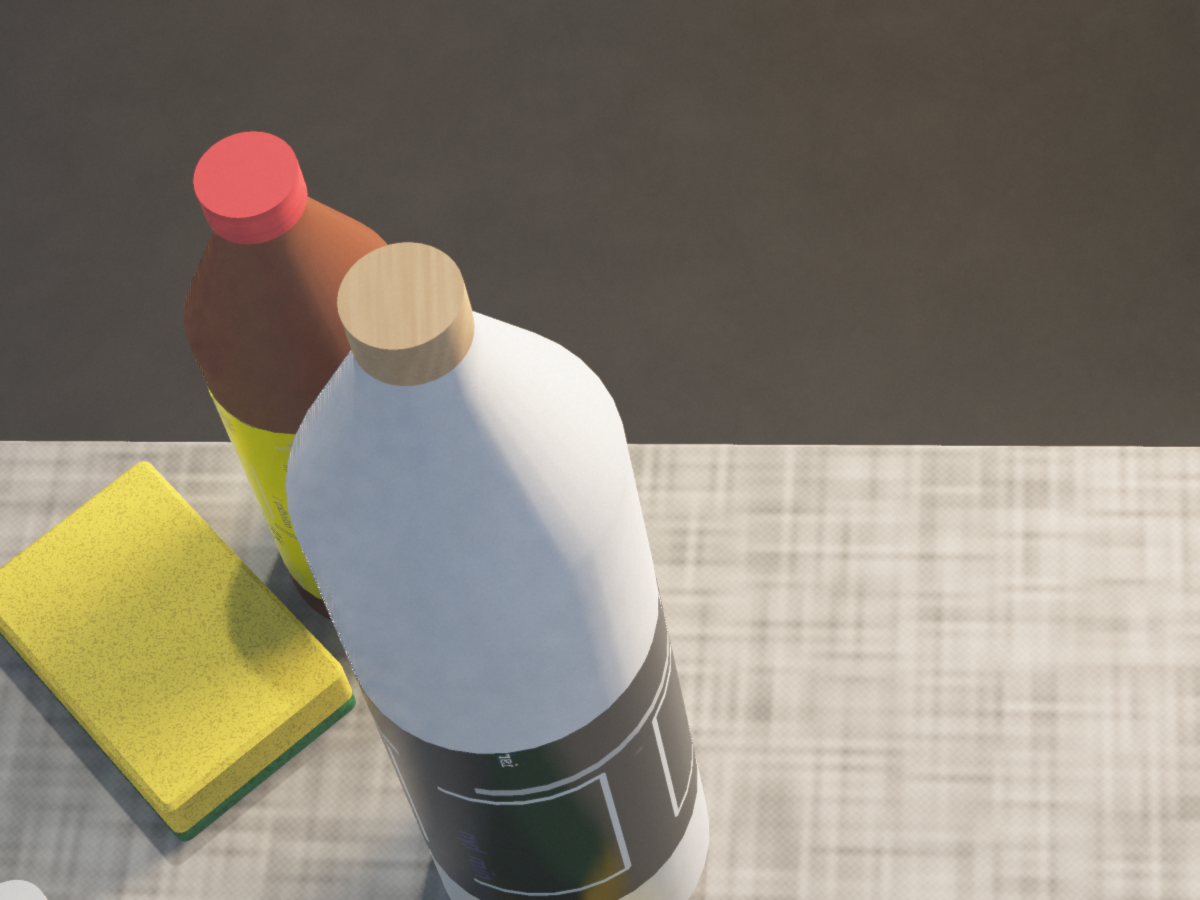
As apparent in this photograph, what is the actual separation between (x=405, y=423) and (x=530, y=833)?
0.599ft

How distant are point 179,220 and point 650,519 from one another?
3.756ft

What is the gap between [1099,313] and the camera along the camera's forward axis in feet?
6.475

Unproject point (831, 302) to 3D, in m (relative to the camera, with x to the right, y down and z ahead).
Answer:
(0.155, -0.098, 2.004)

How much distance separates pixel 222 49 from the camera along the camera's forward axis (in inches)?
85.88

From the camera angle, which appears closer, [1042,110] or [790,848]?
[790,848]

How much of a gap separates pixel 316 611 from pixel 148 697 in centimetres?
6.9

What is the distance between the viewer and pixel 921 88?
2.086m

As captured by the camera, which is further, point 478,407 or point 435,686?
point 435,686

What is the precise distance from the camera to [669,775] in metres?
0.878

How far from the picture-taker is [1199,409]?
6.322 feet

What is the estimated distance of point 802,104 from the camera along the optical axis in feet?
6.862

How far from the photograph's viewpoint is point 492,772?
81.9cm

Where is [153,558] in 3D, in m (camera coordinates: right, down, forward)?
(-0.150, 0.036, 1.005)

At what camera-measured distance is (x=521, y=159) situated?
6.879ft

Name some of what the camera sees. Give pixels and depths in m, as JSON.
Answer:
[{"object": "bottle", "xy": [497, 595], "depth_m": 0.740}]

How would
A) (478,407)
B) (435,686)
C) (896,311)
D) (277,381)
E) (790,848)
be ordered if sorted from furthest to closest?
(896,311), (790,848), (277,381), (435,686), (478,407)

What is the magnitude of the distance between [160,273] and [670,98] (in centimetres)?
37.7
